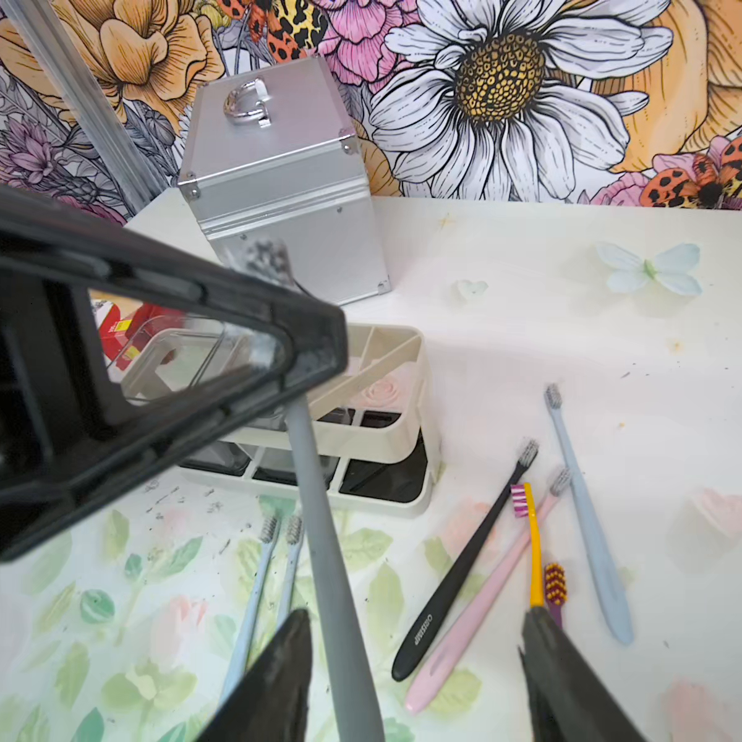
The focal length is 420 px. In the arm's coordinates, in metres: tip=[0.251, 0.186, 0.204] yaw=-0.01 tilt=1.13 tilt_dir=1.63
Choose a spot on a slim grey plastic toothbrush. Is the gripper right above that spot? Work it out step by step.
Slim grey plastic toothbrush: pixel (610, 591)
Spot straight below the gripper: (465, 694)
Error right in the image: about 0.096 m
Error up in the image: about 0.051 m
Image right, in the arm's axes = (cos(yaw), sin(yaw)) = (cos(-0.01), sin(-0.01)) = (1.000, -0.010)
Image up, in the arm's axes = (-sin(yaw), cos(yaw)) = (0.010, 1.000)
Move = error right * image right + error up * image up = 0.096 * (1.000, -0.010) + 0.051 * (0.010, 1.000) = (0.097, 0.050) m
New position = tip + move = (0.251, 0.186) + (0.097, 0.050) = (0.348, 0.236) m
Length of the move = sqrt(0.097^2 + 0.050^2) = 0.109 m
Lined up (within 0.02 m)? 0.109 >= 0.02, so no
